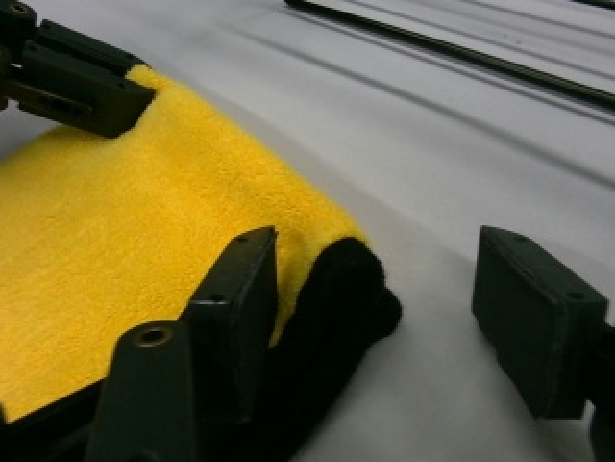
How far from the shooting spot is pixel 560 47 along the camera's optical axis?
142 mm

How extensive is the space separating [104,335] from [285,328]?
0.046 metres

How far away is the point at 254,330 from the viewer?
2.89 inches

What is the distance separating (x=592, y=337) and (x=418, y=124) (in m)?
0.096

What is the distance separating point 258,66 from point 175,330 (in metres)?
0.146

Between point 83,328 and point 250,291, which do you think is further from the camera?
point 83,328

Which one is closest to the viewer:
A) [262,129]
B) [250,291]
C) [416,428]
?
[250,291]

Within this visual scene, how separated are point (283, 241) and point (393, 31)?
119 millimetres

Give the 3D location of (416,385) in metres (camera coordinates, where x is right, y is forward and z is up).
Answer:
(0.027, 0.101, -0.038)

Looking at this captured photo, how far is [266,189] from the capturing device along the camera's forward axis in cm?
10.1

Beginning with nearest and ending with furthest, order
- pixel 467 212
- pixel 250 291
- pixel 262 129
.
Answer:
pixel 250 291 < pixel 467 212 < pixel 262 129

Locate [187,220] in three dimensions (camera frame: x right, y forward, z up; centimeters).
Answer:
(-3.6, 13.1, 0.3)

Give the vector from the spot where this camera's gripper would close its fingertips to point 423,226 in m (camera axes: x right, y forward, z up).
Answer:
(0.017, 0.011, 0.008)

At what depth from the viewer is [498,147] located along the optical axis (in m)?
0.128

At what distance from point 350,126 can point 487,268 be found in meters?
0.082

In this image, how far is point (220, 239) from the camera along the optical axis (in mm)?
107

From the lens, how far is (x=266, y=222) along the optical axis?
100mm

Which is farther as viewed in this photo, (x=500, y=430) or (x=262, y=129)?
(x=262, y=129)

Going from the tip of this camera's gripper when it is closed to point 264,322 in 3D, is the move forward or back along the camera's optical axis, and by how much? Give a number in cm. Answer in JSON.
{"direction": "back", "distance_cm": 3.1}

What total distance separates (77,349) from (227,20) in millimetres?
165

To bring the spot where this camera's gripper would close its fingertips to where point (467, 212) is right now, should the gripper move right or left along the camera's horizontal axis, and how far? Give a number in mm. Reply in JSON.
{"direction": "right", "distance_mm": 29}

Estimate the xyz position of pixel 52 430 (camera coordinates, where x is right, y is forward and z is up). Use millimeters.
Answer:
(-35, 60, -28)

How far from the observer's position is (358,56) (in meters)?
0.168

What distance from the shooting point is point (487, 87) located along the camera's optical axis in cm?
14.2

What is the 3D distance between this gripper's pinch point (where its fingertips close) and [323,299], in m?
0.023

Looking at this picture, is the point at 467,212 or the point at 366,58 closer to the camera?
the point at 467,212

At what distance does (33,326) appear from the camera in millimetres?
129
